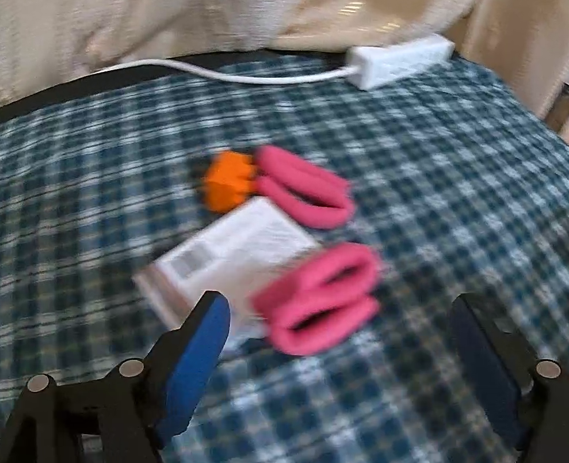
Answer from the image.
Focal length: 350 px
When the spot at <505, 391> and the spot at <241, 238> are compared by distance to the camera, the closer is the spot at <505, 391>.
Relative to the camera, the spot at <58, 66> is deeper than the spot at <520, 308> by 4.0 in.
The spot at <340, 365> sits 7.5 in from the camera.
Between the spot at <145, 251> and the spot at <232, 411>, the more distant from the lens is the spot at <145, 251>.
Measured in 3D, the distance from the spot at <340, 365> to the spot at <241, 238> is 3.8 in.
